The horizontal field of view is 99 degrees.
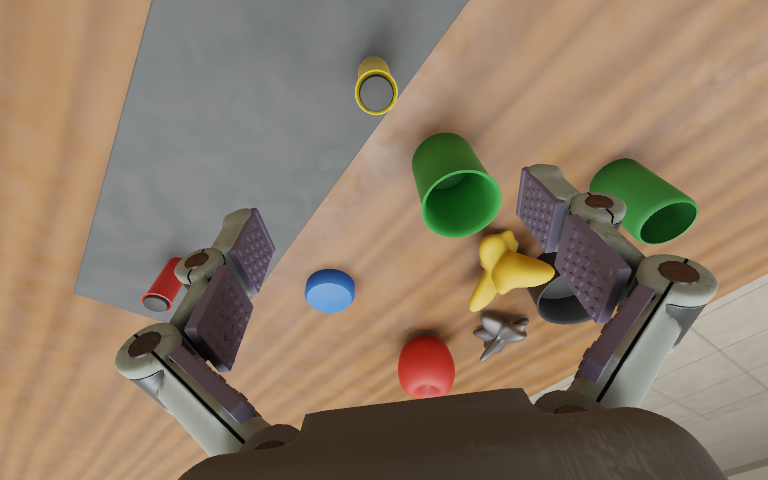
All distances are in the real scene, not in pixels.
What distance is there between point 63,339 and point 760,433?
5.17m

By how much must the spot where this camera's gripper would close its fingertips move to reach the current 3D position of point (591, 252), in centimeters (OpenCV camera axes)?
(5.5, 1.6, -4.7)

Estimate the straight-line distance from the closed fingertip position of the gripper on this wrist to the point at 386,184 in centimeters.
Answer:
23.5

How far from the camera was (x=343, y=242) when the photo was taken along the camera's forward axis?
0.42 metres

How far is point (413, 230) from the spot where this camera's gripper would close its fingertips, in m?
0.27

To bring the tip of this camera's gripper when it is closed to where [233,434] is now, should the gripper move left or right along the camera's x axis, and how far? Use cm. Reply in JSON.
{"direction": "left", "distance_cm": 3.5}

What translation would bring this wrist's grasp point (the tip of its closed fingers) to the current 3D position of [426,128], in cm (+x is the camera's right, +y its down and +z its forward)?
(4.0, -9.9, 19.2)

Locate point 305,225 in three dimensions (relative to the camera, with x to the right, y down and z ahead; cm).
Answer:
(-9.4, -1.7, 39.8)

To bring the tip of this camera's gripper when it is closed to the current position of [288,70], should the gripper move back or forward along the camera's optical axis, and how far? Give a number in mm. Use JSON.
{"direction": "forward", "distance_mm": 151}

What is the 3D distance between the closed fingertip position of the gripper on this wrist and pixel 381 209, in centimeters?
25.1

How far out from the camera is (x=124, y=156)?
33.0cm

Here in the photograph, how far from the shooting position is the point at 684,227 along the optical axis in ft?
1.06

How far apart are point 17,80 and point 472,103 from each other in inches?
15.92

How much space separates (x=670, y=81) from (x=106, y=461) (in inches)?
49.82

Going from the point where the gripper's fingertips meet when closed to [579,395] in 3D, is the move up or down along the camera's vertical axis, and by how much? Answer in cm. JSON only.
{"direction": "down", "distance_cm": 4.2}

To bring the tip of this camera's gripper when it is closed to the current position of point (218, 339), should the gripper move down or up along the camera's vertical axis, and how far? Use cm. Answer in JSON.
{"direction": "down", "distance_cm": 4.2}

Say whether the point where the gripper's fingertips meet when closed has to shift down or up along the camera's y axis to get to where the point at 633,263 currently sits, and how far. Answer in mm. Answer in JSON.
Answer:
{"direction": "down", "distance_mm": 19}

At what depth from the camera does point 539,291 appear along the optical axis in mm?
434

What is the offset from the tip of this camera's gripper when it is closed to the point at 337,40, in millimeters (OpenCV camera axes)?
(-42, -155, 139)

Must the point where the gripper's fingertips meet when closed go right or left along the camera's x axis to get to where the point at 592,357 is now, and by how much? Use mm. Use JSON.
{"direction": "right", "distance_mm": 39}
